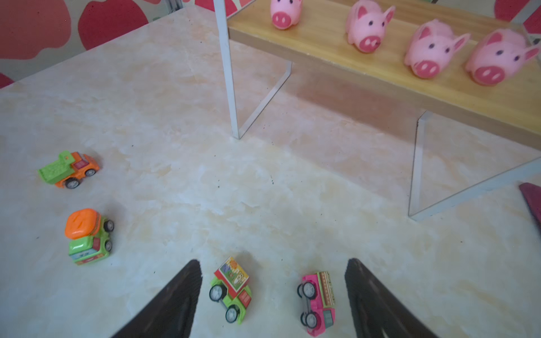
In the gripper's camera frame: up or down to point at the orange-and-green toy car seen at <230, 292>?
Down
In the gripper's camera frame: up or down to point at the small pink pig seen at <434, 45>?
Up
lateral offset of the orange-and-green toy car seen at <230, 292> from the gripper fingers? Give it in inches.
Left 1.6 inches
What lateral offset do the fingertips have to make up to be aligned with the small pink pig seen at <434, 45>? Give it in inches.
Right 4.9 inches
